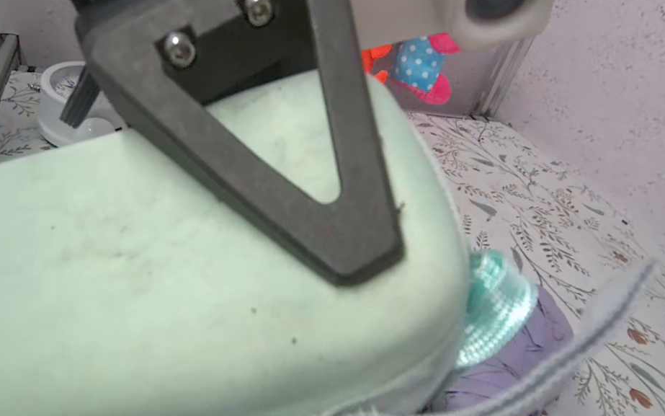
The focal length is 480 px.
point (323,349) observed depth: 91 mm
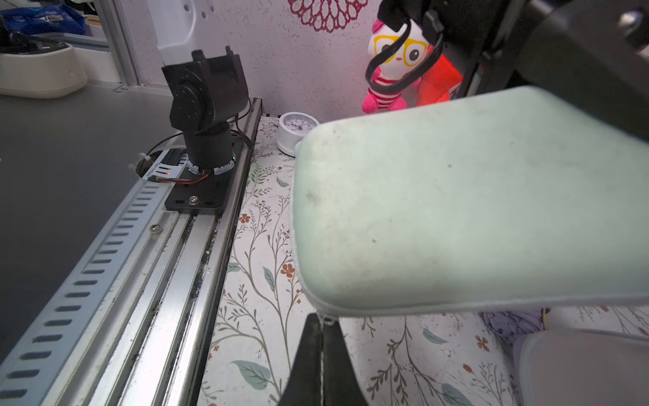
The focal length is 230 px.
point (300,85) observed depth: 601 mm
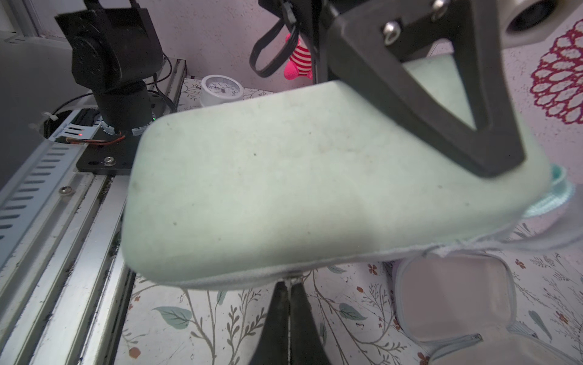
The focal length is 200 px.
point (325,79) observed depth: 118 mm
